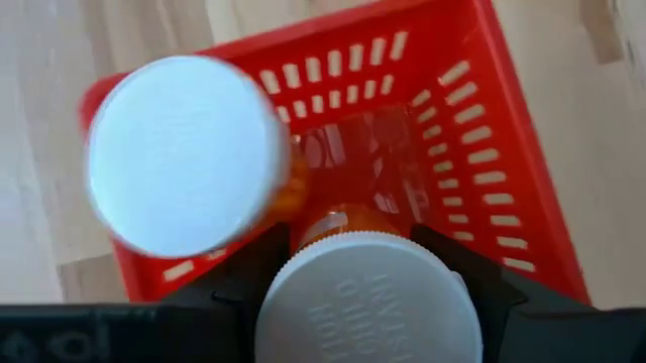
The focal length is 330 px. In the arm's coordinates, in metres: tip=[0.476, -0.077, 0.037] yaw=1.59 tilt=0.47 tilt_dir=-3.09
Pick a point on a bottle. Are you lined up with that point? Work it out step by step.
Bottle: at (362, 298)
Where the gripper would land: (355, 241)
Error right in the image ≈ -0.001 m
Error up in the image ≈ -0.008 m
Image right, in the arm's axes = (cos(yaw), sin(yaw)) = (cos(1.59), sin(1.59)) = (-0.019, 1.000)
Image up, in the arm's axes = (-sin(yaw), cos(yaw)) = (-1.000, -0.019)
Move = error right × image right + error up × image up = -0.001 × (-0.019, 1.000) + (-0.008) × (-1.000, -0.019) = (0.008, -0.001) m
Goal = tip + move = (0.476, -0.077) + (0.008, -0.001) = (0.484, -0.078) m
Distance to move = √(0.008² + (-0.001)²) = 0.008 m
Lined up (within 0.02 m)? 0.008 < 0.02, so yes
